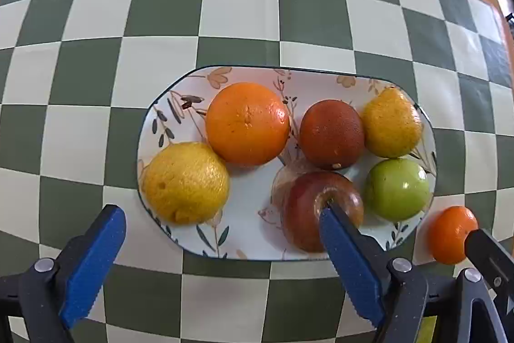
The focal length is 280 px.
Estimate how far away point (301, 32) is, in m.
0.258
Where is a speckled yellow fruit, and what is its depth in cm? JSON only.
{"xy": [392, 128], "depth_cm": 18.5}
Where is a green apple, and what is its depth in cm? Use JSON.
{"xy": [397, 189], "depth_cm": 18.0}
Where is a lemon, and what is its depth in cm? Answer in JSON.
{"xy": [186, 182], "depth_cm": 17.3}
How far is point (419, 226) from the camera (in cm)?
22.4
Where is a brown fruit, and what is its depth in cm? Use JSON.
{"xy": [331, 132], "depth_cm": 18.7}
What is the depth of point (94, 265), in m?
0.084
